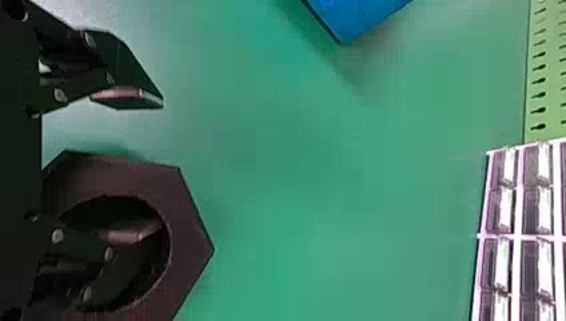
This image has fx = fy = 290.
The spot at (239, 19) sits 0.213 m from the camera.
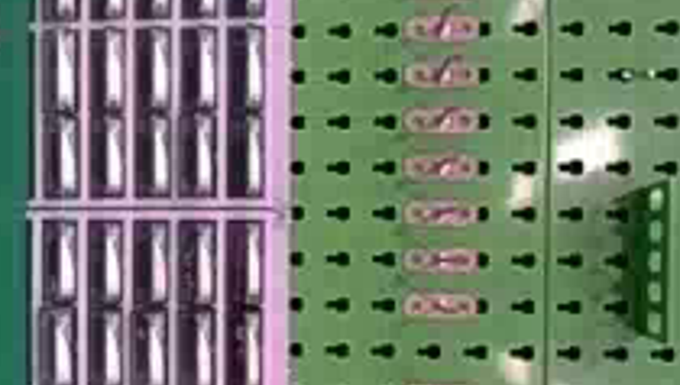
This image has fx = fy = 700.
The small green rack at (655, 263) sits 0.711 m from the camera.
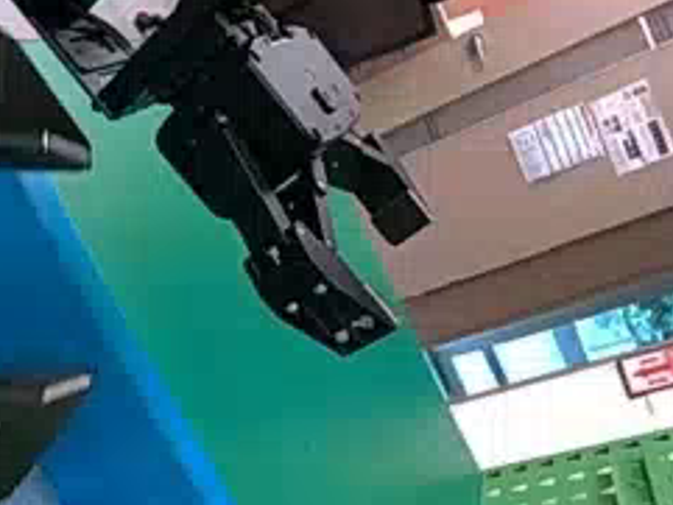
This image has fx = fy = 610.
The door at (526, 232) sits 2.450 m from the camera.
